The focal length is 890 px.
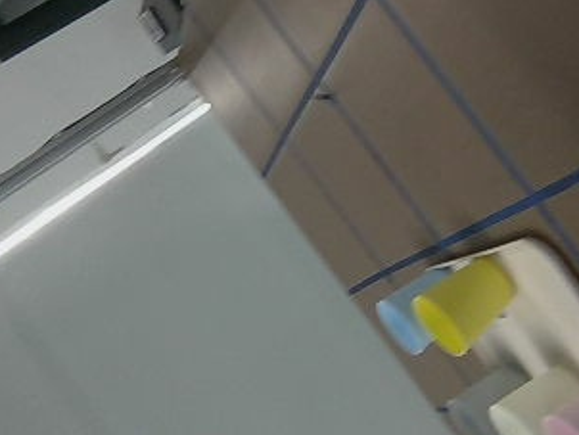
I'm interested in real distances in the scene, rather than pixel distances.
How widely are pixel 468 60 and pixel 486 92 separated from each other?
3.1cm

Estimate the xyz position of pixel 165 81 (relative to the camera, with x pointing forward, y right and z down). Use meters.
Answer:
(1.477, -0.204, -0.224)

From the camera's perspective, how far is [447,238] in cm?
98.9

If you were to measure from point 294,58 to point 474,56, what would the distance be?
347 millimetres

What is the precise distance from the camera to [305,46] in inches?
38.82

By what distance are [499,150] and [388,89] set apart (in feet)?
0.507

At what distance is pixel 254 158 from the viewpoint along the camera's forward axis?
1.442m

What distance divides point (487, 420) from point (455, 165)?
1.079 ft

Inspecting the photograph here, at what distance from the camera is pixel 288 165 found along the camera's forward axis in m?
1.310

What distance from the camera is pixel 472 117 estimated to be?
78.6 cm

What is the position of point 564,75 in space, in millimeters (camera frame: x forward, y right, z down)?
(641, 197, -101)

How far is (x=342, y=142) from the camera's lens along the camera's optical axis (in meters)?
1.082

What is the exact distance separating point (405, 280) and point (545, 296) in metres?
0.332

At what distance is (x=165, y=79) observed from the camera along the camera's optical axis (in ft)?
4.845

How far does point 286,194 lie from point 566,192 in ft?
2.337

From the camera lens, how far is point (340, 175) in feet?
3.809

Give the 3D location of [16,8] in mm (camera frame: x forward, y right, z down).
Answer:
(1234, -375, -287)

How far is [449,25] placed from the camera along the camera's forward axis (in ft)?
2.386
